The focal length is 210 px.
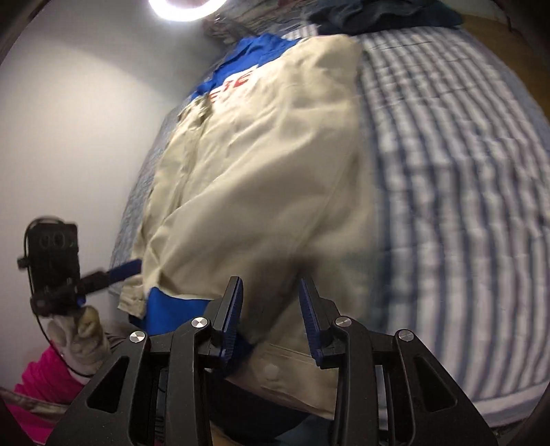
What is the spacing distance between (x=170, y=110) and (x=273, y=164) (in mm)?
860

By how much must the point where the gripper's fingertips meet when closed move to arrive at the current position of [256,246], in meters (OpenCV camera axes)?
(-0.009, -0.023, 0.023)

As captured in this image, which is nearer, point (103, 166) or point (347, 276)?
point (347, 276)

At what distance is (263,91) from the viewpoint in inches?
12.13

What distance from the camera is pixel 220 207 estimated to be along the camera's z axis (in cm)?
15.6

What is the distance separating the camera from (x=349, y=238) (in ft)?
0.458

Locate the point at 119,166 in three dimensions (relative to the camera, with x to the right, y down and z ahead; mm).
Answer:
(-523, -218, 597)

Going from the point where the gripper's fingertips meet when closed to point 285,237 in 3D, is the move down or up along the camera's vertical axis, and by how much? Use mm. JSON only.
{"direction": "up", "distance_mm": 30}

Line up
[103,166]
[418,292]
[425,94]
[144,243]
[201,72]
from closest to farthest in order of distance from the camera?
1. [418,292]
2. [425,94]
3. [144,243]
4. [103,166]
5. [201,72]

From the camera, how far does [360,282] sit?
4.90 inches

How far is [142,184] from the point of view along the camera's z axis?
1.810 ft

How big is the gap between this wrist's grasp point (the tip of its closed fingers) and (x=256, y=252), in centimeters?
3.1

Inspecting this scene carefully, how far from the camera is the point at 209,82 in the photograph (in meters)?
0.515

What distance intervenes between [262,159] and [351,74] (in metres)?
0.168

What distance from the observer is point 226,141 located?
0.308 m

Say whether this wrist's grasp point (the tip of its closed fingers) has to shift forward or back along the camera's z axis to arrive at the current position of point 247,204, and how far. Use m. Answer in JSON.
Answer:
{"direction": "forward", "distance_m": 0.025}

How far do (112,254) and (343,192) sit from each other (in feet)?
2.404

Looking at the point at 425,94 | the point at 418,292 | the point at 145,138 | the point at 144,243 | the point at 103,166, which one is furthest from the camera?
the point at 145,138

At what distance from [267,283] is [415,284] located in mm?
104

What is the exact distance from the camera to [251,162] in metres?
0.161

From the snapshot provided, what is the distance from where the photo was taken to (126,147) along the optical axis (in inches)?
24.04

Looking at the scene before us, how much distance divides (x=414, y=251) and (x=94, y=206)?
2.598 ft

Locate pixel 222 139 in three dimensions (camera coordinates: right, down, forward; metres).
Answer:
(-0.074, -0.146, 0.322)

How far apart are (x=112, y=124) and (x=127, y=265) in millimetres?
675

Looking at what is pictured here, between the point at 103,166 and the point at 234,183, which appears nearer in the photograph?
the point at 234,183

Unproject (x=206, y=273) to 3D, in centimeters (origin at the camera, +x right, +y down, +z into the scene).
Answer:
(-4.8, 3.6, 16.1)

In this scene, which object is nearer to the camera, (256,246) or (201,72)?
(256,246)
